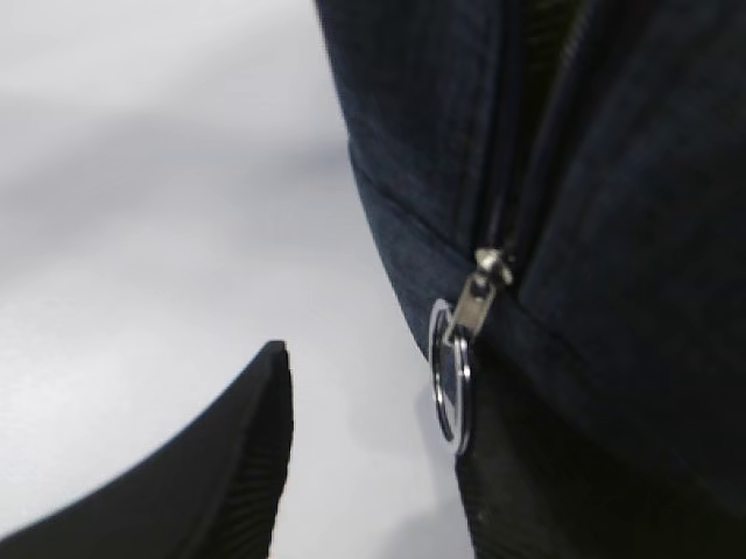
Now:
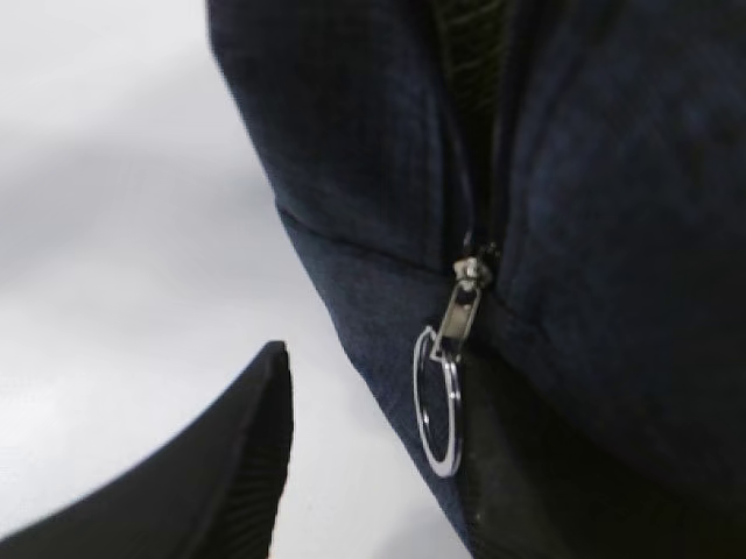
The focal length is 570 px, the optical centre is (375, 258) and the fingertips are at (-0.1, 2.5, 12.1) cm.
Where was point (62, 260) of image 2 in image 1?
[123, 226]
